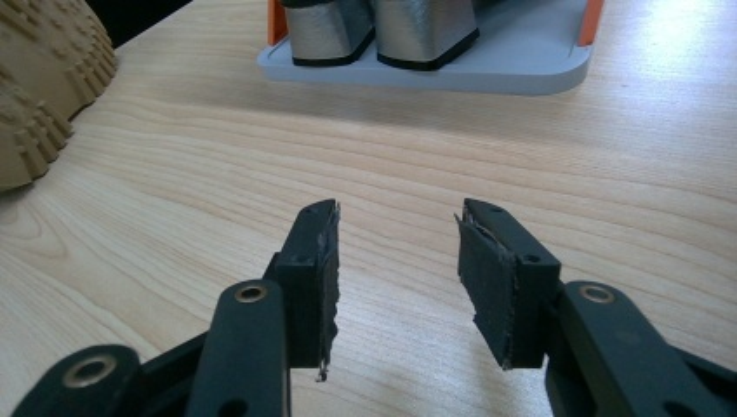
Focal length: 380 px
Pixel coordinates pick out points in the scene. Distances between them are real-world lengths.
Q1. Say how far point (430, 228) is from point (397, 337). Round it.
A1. Approximately 5 cm

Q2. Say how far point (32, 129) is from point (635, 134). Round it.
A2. Approximately 40 cm

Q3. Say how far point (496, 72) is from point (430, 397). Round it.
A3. Approximately 17 cm

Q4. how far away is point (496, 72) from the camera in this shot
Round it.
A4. Approximately 21 cm

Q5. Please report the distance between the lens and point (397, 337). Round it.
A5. Approximately 14 cm

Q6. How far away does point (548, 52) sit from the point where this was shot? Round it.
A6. Approximately 21 cm

